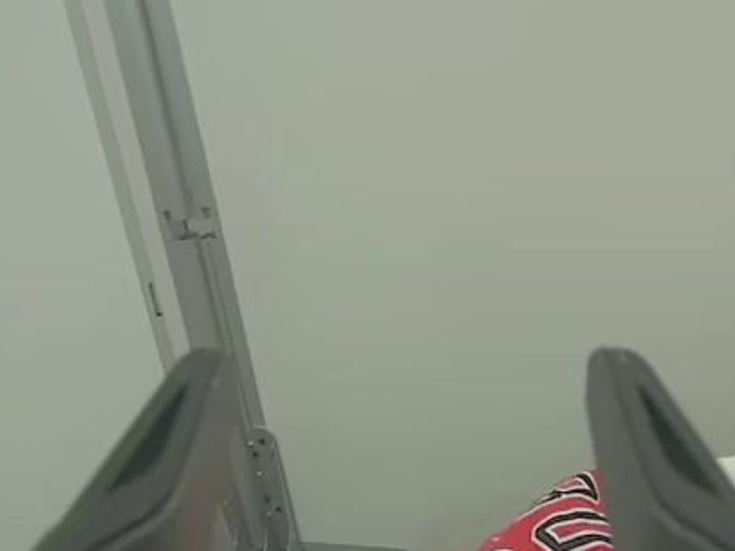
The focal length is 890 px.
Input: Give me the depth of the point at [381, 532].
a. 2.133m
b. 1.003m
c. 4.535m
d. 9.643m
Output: b
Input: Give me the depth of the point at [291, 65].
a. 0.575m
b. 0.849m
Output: b
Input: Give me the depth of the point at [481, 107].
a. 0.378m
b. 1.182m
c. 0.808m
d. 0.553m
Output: c
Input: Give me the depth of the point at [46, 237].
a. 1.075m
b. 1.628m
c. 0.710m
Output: c
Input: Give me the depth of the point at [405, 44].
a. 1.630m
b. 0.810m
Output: b
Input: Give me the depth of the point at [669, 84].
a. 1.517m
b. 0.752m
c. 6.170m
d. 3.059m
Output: b
